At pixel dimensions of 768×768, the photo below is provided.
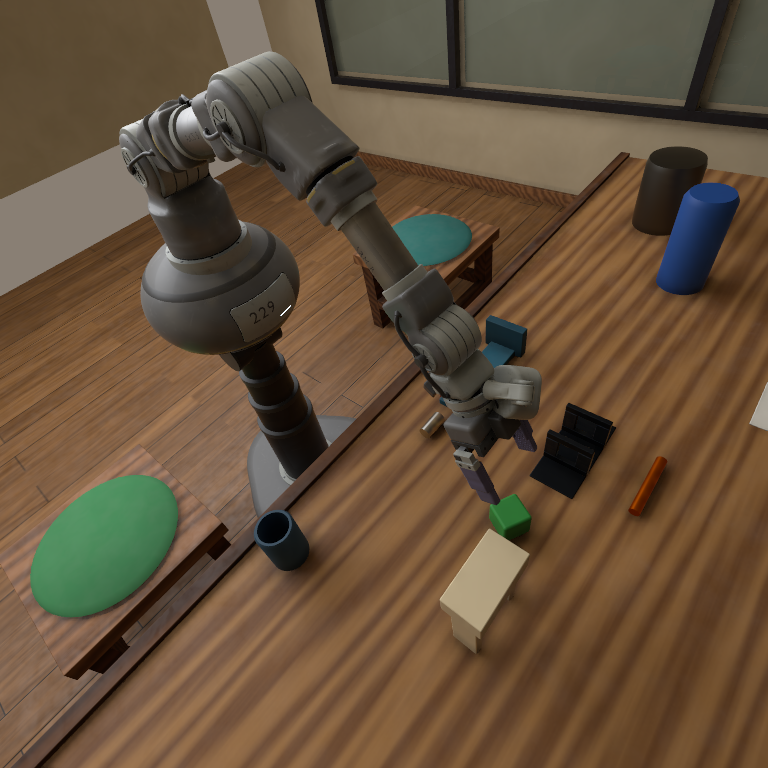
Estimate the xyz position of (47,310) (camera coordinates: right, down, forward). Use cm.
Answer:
(-209.3, -45.7, 293.5)

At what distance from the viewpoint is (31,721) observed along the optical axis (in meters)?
1.41

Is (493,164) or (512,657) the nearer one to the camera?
(512,657)

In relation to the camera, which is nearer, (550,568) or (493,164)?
(550,568)

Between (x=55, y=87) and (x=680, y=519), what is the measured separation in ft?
18.97

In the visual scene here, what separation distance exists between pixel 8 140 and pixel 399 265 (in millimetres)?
5404

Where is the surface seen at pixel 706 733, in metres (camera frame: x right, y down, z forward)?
(0.393, 0.426, 0.575)

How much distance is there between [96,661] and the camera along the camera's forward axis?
1161 millimetres

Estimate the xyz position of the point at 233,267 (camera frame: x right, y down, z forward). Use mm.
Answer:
(-290, -224, 908)

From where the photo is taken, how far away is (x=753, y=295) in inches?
41.38

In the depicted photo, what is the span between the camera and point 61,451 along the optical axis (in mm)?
2119

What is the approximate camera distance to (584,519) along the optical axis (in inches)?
30.43

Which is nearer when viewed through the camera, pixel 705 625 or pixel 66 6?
pixel 705 625

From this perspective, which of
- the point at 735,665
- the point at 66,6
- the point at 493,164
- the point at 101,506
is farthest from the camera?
the point at 66,6

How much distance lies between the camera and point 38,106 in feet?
14.05

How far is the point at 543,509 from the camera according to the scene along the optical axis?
0.79 meters

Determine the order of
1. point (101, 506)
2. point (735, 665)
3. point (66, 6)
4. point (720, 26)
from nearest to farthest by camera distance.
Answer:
point (735, 665) < point (101, 506) < point (720, 26) < point (66, 6)

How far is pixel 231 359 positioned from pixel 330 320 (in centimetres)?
137.3

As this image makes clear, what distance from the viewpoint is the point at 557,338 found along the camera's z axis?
41.44 inches

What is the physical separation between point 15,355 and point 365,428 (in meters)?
2.67

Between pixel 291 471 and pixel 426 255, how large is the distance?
103.6 centimetres

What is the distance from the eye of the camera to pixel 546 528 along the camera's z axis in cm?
77.2
